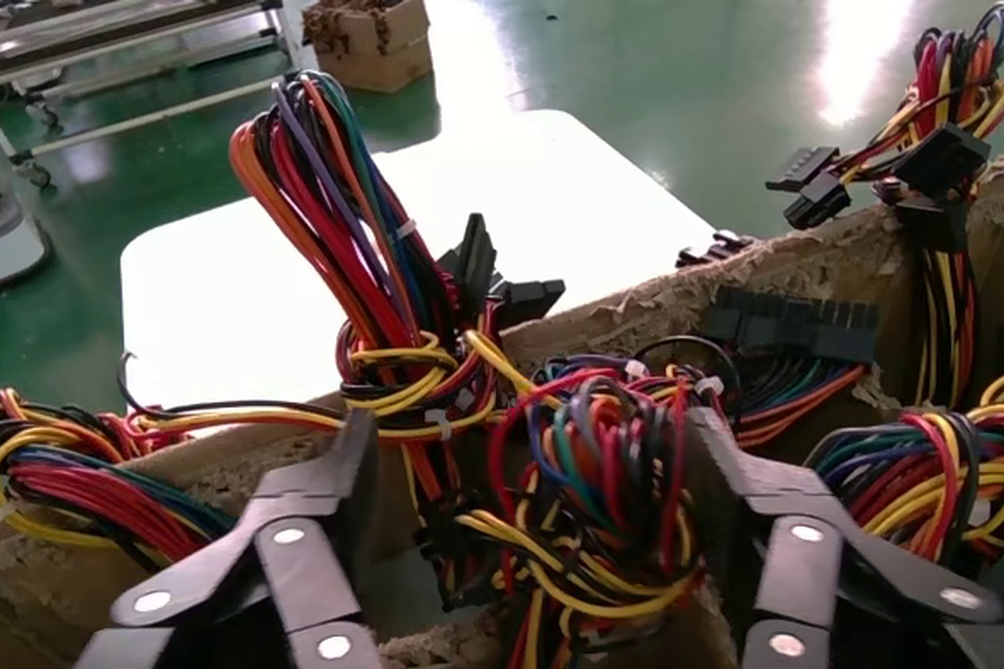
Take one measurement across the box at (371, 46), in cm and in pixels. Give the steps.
Physical size ≈ 42.4 cm
Opposite edges: (313, 46), (428, 46)
Size in the image = 428 − 313 = 115 px
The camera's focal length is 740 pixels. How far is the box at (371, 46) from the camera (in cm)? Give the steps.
Depth = focal length × physical size / size in the image = 740 × 42.4 / 115 = 272.8 cm
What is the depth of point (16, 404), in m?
0.213
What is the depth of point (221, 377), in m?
0.661
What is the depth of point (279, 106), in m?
0.165
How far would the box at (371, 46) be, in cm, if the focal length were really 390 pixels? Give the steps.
Depth = focal length × physical size / size in the image = 390 × 42.4 / 115 = 143.8 cm
